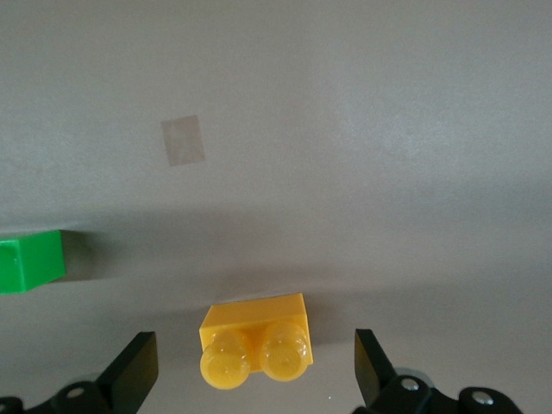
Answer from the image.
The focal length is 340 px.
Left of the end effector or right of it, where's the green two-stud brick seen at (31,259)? Left.
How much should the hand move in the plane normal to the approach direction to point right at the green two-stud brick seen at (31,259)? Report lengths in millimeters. 132 millimeters left, 32 millimeters up.
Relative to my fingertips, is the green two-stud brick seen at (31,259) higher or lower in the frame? Higher.
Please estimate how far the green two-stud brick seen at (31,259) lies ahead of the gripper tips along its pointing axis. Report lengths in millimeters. Roughly 29 millimeters.
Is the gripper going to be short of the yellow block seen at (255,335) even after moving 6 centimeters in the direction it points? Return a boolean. False
